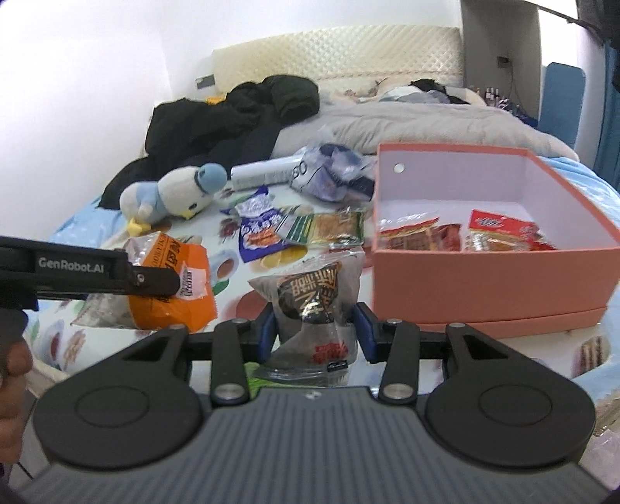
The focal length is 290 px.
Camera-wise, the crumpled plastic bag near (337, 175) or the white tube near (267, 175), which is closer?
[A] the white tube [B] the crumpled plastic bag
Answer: [B] the crumpled plastic bag
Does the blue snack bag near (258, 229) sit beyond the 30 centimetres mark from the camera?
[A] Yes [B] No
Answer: [A] Yes
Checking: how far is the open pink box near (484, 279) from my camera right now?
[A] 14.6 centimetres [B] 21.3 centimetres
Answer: [B] 21.3 centimetres
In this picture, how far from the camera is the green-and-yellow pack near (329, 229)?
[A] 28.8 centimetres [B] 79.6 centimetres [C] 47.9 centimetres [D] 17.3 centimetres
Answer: [C] 47.9 centimetres
